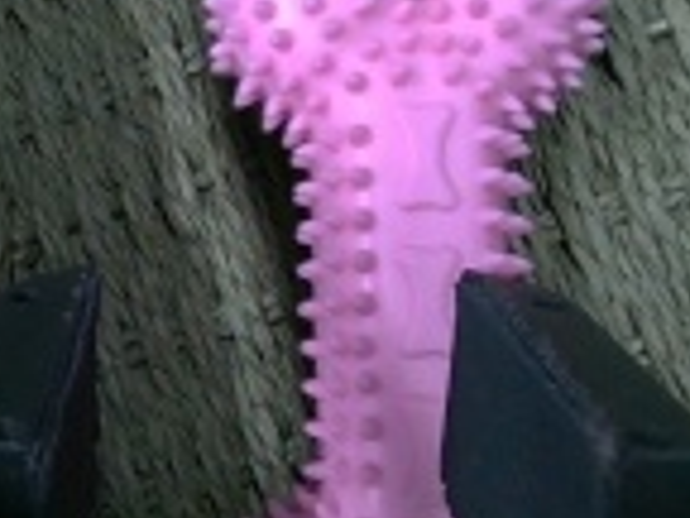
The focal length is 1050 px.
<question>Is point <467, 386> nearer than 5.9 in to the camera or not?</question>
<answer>yes</answer>
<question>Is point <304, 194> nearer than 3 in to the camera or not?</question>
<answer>no</answer>
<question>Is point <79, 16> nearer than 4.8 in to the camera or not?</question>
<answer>no</answer>
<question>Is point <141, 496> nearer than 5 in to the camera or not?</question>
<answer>no</answer>
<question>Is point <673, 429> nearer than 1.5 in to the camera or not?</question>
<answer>no</answer>
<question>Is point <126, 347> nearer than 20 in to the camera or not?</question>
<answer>yes</answer>
